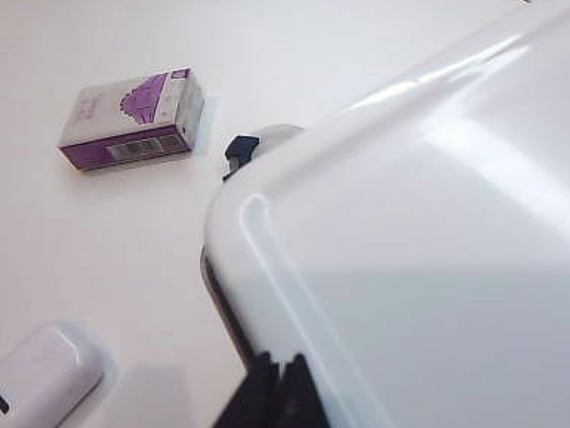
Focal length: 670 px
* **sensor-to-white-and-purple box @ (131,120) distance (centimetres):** 40.2
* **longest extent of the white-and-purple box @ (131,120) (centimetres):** 8.3
